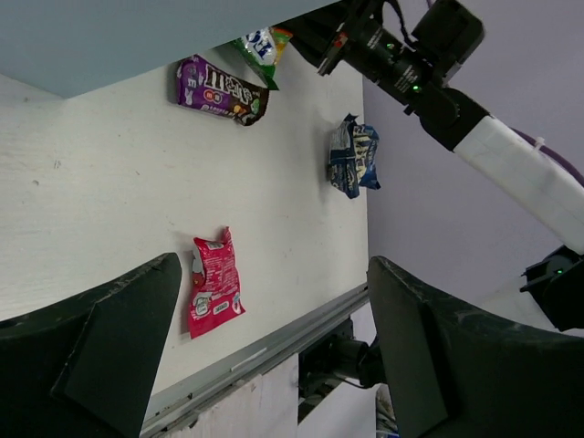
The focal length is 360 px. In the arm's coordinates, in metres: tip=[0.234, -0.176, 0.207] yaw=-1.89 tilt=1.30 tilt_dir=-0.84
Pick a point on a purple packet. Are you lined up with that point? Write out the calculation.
Purple packet: at (219, 89)
Going straight down, the gripper lands at: (40, 261)
Offset right in the picture: about 0.143 m
Offset up in the picture: about 0.177 m
Picture right, in the arm's axes = (cos(yaw), sin(yaw)) = (cos(-1.89), sin(-1.89)) = (-0.314, -0.949)
Picture up, in the arm's axes = (-sin(yaw), cos(yaw)) = (0.949, -0.314)
Move = offset right * picture right + offset up * picture up = 0.143 * (-0.314, -0.949) + 0.177 * (0.949, -0.314) = (0.123, -0.191) m
New position = tip + move = (0.234, -0.176) + (0.123, -0.191) = (0.357, -0.367) m
Length of the move = sqrt(0.123^2 + (-0.191)^2) = 0.227 m
Lined up (within 0.02 m)? 0.227 >= 0.02, so no
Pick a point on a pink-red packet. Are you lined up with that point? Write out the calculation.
Pink-red packet: at (214, 285)
Going straight down, the gripper lands at: (40, 261)
Offset right in the picture: about 0.156 m
Offset up in the picture: about -0.024 m
Picture right, in the arm's axes = (cos(yaw), sin(yaw)) = (cos(-1.89), sin(-1.89)) = (-0.314, -0.949)
Picture up, in the arm's axes = (-sin(yaw), cos(yaw)) = (0.949, -0.314)
Move = offset right * picture right + offset up * picture up = 0.156 * (-0.314, -0.949) + (-0.024) * (0.949, -0.314) = (-0.072, -0.141) m
New position = tip + move = (0.234, -0.176) + (-0.072, -0.141) = (0.162, -0.317) m
Length of the move = sqrt((-0.072)^2 + (-0.141)^2) = 0.158 m
Lined up (within 0.02 m)? 0.158 >= 0.02, so no
